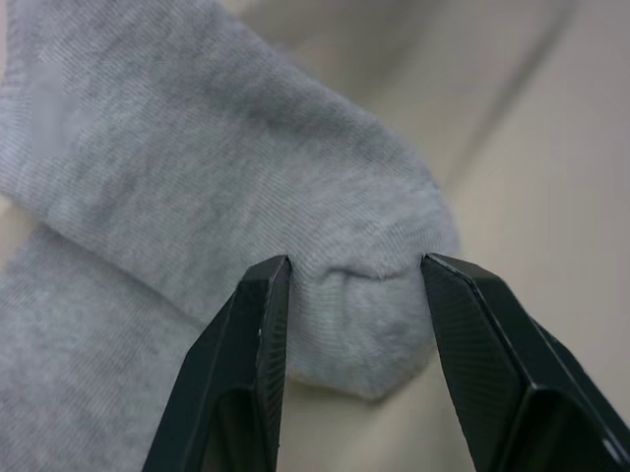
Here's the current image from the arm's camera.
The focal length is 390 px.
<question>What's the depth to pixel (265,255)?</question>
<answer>0.102 m.</answer>
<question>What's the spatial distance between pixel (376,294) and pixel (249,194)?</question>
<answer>0.042 m.</answer>
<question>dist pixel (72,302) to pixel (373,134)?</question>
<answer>0.094 m.</answer>
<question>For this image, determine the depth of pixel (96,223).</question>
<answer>0.099 m.</answer>
